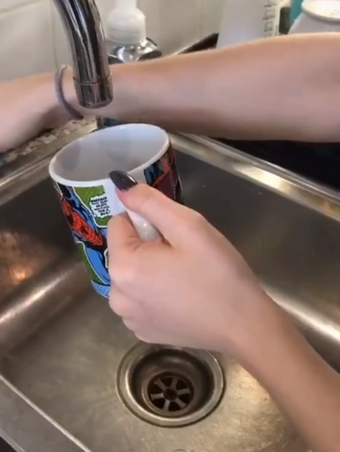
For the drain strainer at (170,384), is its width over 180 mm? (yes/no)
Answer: no
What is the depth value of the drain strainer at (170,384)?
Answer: Around 942 mm.
